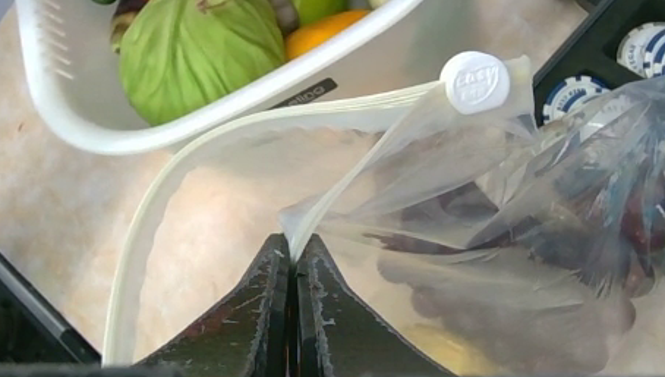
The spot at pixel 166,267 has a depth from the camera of 476 mm.
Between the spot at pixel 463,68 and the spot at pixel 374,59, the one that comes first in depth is the spot at pixel 463,68.
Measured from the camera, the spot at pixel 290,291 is 112 mm away.
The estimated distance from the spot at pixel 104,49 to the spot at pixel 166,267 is 166 mm.
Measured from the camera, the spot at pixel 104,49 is 419 mm away.
